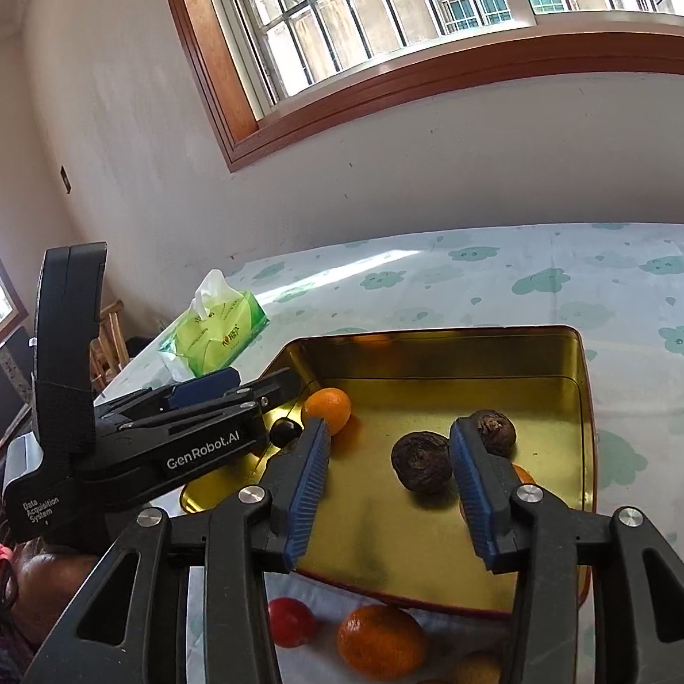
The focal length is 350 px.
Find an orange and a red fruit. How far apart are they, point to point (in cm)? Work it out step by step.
Orange: pixel (328, 403), depth ≈ 25.3 cm
Red fruit: pixel (293, 626), depth ≈ 12.9 cm
Offset in the image plane ≈ 9.7 cm
Depth offset = 25.3 - 12.9 = 12.4 cm
Straight-line distance = √(offset in the image plane² + depth offset²) = √(9.7² + 12.4²) = 15.7 cm
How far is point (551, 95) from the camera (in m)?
0.409
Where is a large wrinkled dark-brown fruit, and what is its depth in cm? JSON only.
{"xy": [421, 462], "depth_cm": 19.4}
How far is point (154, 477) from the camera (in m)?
0.099
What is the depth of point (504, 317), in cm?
32.1
